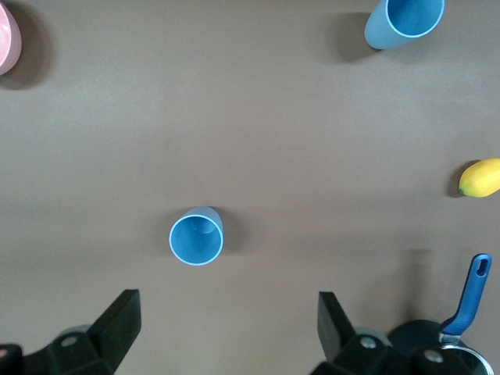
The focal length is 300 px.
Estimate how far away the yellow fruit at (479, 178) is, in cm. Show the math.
Physical span: about 6.3 cm
Endpoints: (479, 161), (479, 197)
Span in pixels = 197 - 161 = 36 px
Distance from the camera = focal length * physical span / span in pixels = 300 * 6.3 / 36 = 52.5 cm
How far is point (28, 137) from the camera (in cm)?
51.4
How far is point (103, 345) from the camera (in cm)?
11.4
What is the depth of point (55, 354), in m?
0.098
